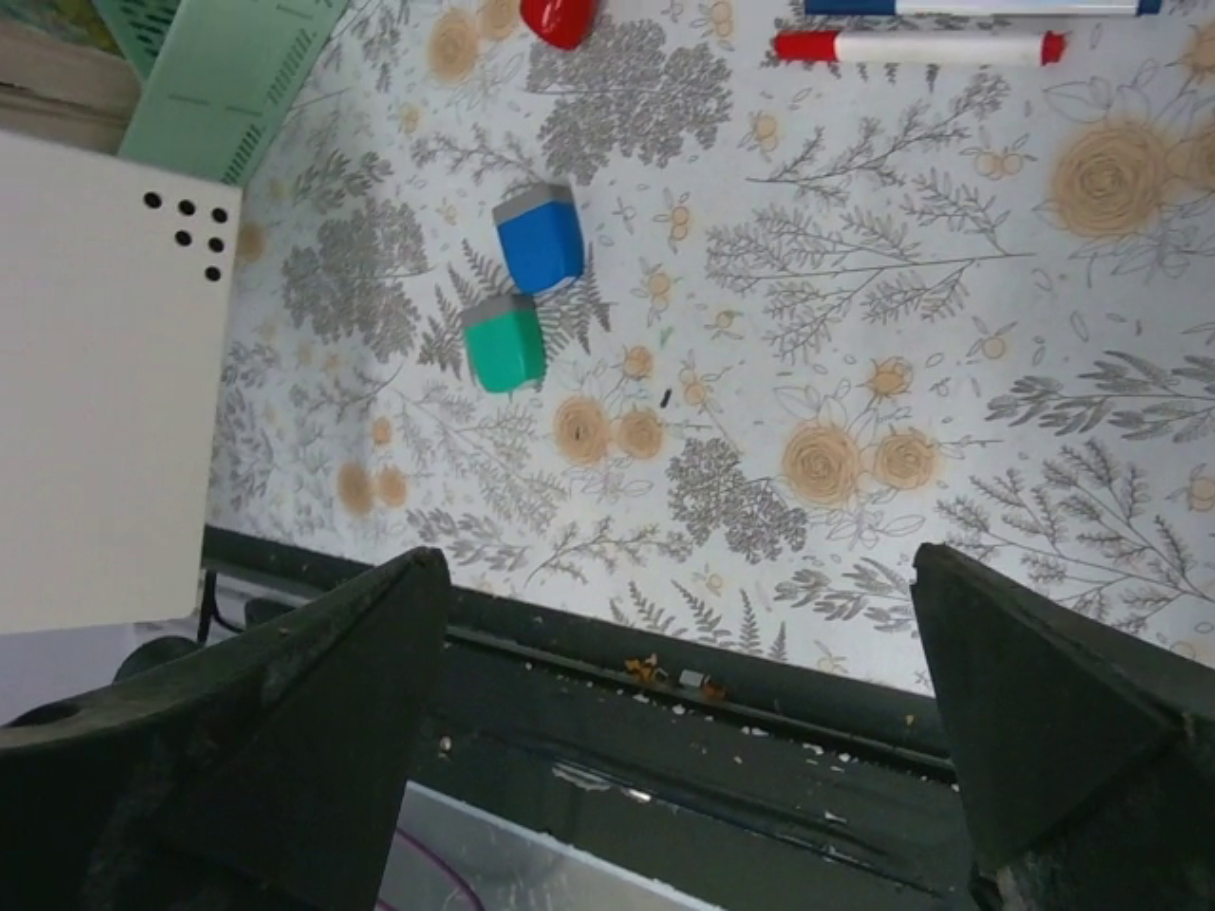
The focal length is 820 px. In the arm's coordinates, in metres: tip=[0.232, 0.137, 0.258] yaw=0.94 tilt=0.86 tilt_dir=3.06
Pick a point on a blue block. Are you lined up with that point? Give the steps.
Blue block: pixel (538, 223)
Going straight down, the gripper lands at: (982, 420)
Gap right in the image ≈ -0.229 m
Gap up in the image ≈ 0.097 m
Image right, in the arm's axes = (cos(yaw), sin(yaw)) = (cos(0.94), sin(0.94)) = (0.590, 0.808)
Image up, in the arm's axes = (-sin(yaw), cos(yaw)) = (-0.808, 0.590)
Move = gap right × image right + gap up × image up = -0.229 × (0.590, 0.808) + 0.097 × (-0.808, 0.590) = (-0.213, -0.128) m
Target = tip + move = (0.232, 0.137) + (-0.213, -0.128) = (0.019, 0.009) m
Distance to move = √((-0.213)² + (-0.128)²) = 0.249 m
Lined up (within 0.02 m)? 0.249 ≥ 0.02, so no
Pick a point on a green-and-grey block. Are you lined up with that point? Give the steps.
Green-and-grey block: pixel (505, 346)
Going straight down, the gripper lands at: (982, 420)
Gap right in the image ≈ -0.258 m
Gap up in the image ≈ 0.031 m
Image right, in the arm's axes = (cos(yaw), sin(yaw)) = (cos(0.94), sin(0.94)) = (0.590, 0.808)
Image up, in the arm's axes = (-sin(yaw), cos(yaw)) = (-0.808, 0.590)
Move = gap right × image right + gap up × image up = -0.258 × (0.590, 0.808) + 0.031 × (-0.808, 0.590) = (-0.177, -0.190) m
Target = tip + move = (0.232, 0.137) + (-0.177, -0.190) = (0.055, -0.053) m
Distance to move = √((-0.177)² + (-0.190)²) = 0.260 m
Lined up (within 0.02 m)? 0.260 ≥ 0.02, so no
